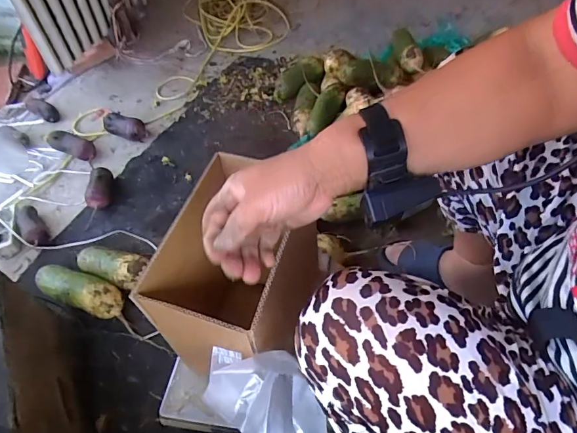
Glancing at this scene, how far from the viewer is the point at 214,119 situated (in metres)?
1.201

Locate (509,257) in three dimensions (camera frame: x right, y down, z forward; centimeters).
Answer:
(25.8, 4.8, 48.3)

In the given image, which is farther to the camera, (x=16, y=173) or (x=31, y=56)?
(x=31, y=56)

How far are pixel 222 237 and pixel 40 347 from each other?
575 millimetres

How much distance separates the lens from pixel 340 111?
3.523 feet

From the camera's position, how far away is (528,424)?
30.7 centimetres

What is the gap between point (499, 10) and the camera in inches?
51.63

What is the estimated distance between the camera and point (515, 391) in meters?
0.314

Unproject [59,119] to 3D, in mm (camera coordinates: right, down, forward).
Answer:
(-675, -286, 1276)

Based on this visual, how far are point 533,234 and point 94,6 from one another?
1.418 meters

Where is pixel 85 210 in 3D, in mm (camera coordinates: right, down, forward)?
(-501, -13, 1055)

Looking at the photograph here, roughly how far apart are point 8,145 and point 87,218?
0.390 meters

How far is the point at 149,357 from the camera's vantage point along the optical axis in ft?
2.680

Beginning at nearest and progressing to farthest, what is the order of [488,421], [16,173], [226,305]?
[488,421] < [226,305] < [16,173]

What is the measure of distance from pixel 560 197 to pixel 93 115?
1223 millimetres

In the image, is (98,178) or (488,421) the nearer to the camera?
(488,421)

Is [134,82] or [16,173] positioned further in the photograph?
[134,82]

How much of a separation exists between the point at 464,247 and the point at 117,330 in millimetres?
679

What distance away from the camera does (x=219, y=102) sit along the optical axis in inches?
48.16

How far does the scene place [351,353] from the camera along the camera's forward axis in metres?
0.324

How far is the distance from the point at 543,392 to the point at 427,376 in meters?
0.099

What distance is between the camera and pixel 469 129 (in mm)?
366

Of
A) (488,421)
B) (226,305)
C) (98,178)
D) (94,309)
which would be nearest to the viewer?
(488,421)
